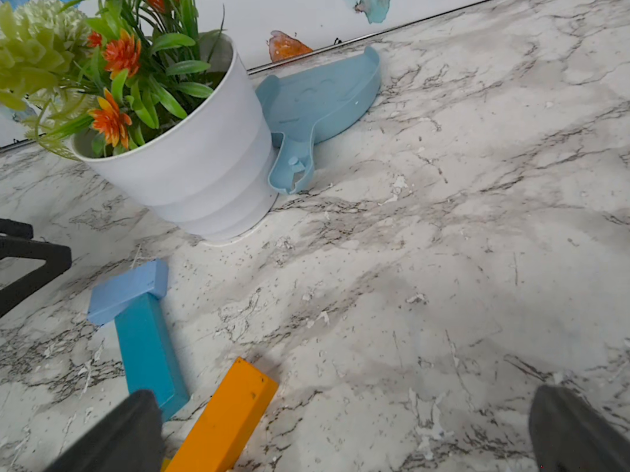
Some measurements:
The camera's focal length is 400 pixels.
- Right or left: which way to slide the gripper toward the light-blue block at [125, 300]?
- left
- Right or left: which way to slide the gripper toward the blue scoop at [313, 101]?
- left
- Right or left: which way to slide the gripper toward the orange block at [207, 454]?
- left
